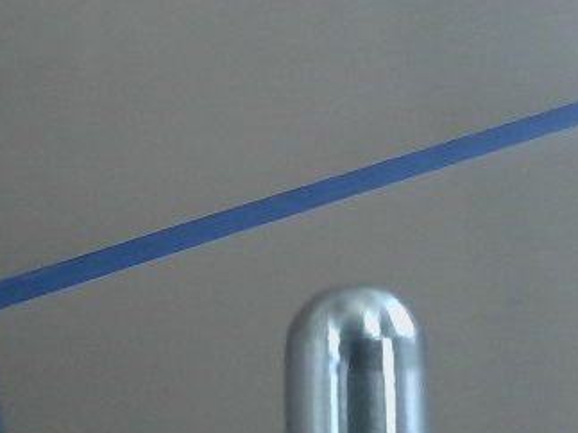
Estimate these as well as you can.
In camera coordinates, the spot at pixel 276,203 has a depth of 35 cm.
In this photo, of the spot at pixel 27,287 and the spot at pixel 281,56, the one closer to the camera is the spot at pixel 27,287.
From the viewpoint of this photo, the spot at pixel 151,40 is 36 cm away.
